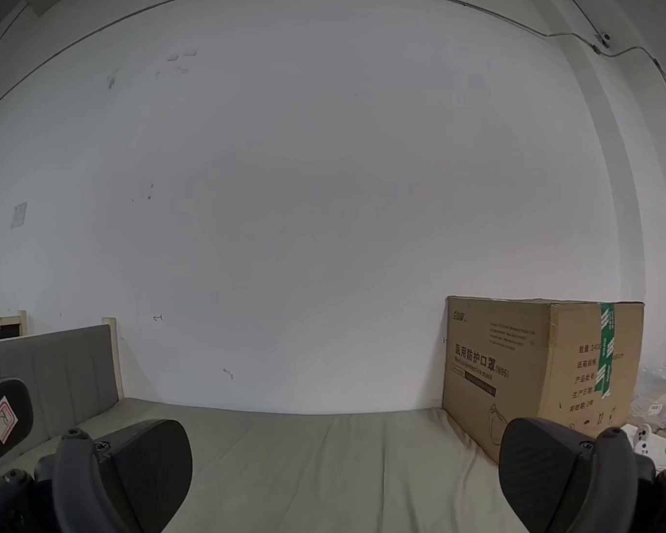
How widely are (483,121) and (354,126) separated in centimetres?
68.0

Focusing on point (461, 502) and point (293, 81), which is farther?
point (293, 81)

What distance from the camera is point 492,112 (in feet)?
3.843

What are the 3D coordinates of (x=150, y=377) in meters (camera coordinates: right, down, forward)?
(-0.833, 0.477, 1.007)

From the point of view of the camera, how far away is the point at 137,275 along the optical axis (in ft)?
3.438

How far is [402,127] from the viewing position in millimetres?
1149

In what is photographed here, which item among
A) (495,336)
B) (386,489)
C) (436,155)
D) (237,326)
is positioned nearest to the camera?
(386,489)

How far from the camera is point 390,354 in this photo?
1.060 metres

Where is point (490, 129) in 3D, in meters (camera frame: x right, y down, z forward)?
(0.787, -0.722, 1.162)

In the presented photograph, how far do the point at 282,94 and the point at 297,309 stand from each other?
3.266ft

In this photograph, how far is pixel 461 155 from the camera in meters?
1.146

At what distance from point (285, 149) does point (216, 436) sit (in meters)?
1.148

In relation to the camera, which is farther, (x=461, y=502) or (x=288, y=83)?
(x=288, y=83)

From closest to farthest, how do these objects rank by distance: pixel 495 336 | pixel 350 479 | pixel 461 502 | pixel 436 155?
pixel 461 502 → pixel 350 479 → pixel 495 336 → pixel 436 155

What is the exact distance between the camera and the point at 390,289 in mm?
1084

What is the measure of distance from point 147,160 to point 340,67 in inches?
40.86

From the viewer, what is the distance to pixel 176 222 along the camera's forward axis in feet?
3.531

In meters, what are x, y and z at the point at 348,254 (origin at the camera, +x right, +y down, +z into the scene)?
(0.060, -0.048, 1.090)

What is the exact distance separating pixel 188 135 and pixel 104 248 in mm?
676

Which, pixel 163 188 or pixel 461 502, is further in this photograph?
pixel 163 188

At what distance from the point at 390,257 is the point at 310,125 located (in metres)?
0.681

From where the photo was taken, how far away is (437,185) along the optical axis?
1.130 metres

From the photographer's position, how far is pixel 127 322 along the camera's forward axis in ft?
3.366
